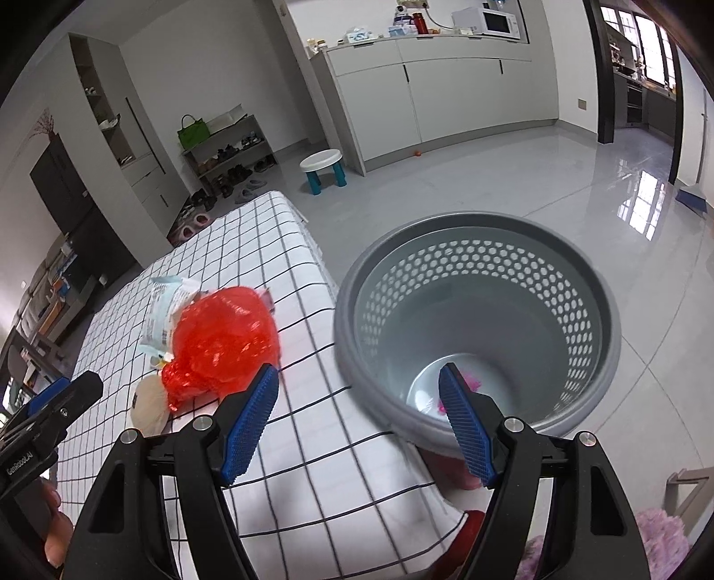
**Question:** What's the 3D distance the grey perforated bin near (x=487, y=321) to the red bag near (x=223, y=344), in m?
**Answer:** Roughly 0.336 m

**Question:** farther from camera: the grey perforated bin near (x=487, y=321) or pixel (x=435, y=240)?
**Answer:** The grey perforated bin near (x=487, y=321)

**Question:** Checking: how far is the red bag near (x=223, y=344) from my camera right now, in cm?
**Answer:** Roughly 19.7 cm

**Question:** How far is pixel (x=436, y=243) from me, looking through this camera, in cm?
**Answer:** Roughly 31.5 cm

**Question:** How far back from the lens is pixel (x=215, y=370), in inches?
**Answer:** Roughly 7.6 in

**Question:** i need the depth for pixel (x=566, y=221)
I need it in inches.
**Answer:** Roughly 33.7 in

